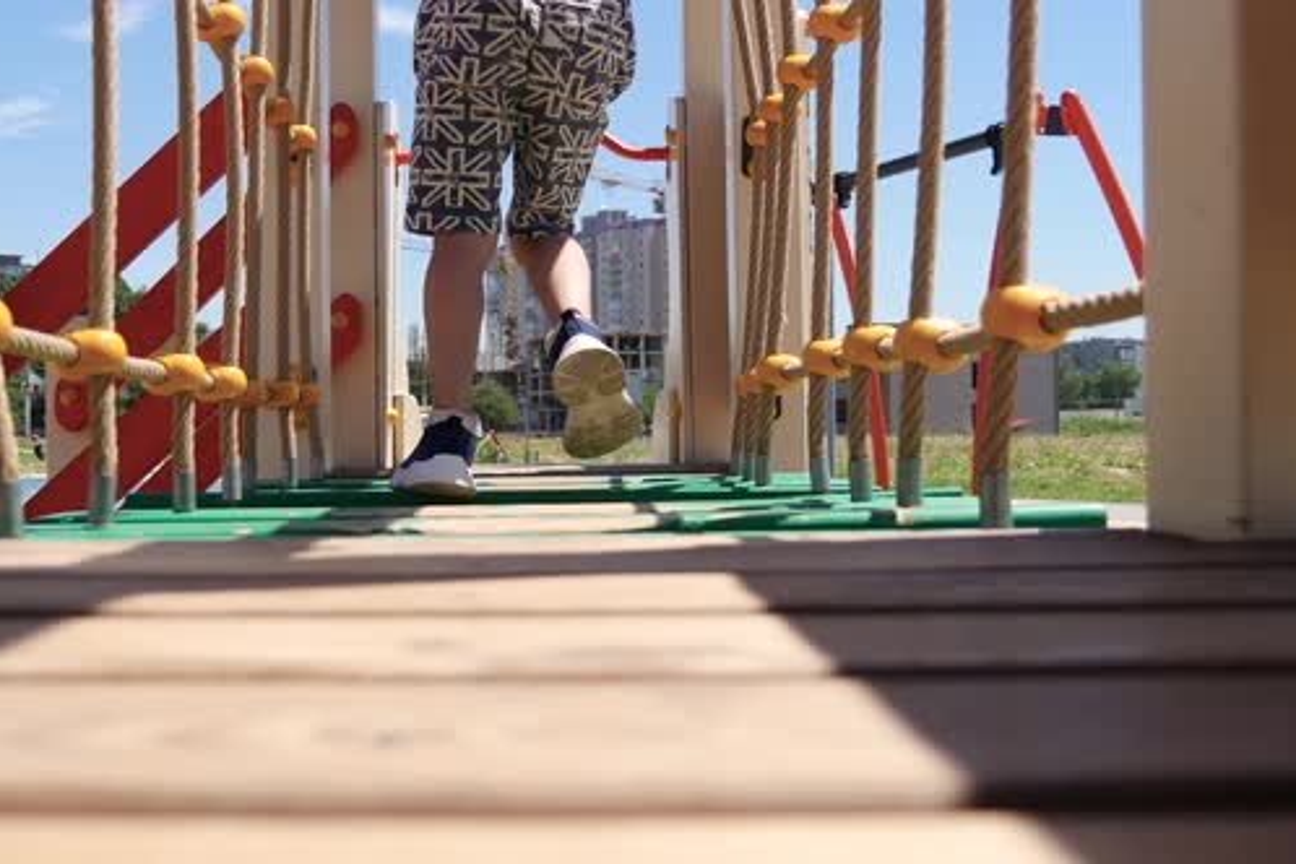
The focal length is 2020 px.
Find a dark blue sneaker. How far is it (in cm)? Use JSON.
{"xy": [592, 389], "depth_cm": 220.3}
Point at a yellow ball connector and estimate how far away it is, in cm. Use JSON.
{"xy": [1024, 316], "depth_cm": 156.3}
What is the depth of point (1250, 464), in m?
1.449
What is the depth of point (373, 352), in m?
2.701
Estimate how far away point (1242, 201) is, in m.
1.445
